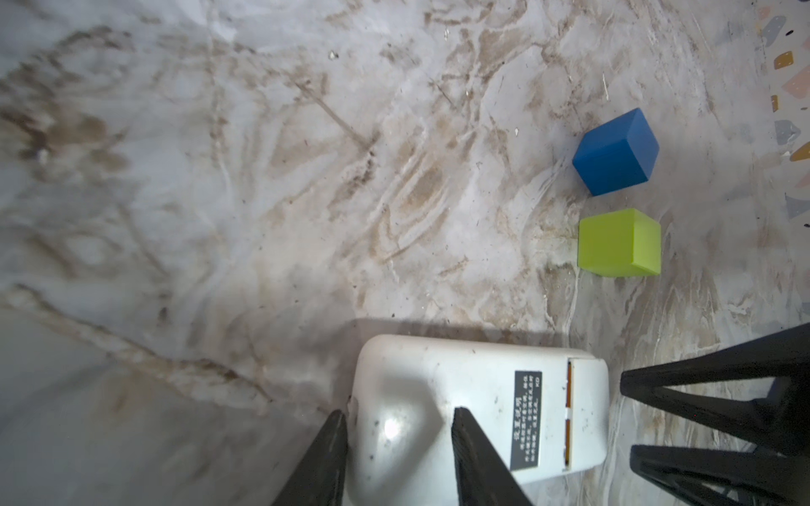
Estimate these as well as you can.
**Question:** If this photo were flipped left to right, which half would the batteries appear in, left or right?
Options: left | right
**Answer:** left

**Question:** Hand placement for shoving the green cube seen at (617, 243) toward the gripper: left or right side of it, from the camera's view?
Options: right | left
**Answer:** right

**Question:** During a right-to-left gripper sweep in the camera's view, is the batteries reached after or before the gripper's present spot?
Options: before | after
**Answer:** before

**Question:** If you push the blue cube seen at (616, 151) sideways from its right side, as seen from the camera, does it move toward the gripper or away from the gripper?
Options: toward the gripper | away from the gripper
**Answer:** toward the gripper

